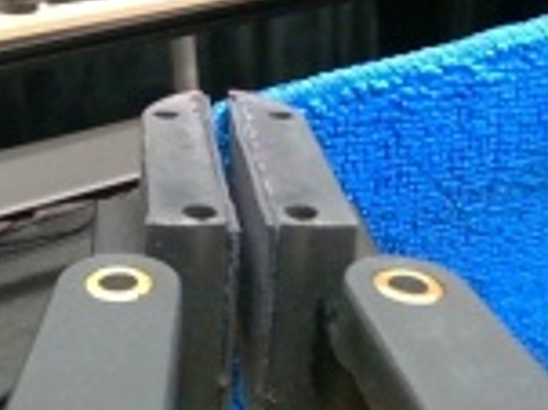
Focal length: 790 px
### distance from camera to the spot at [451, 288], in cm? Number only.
7.6

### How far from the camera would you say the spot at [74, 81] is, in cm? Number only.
204.2

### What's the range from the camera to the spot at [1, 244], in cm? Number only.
202.5

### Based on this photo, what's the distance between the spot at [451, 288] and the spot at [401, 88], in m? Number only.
0.072

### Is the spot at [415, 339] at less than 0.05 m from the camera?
no

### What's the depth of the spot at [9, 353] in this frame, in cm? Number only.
162.0

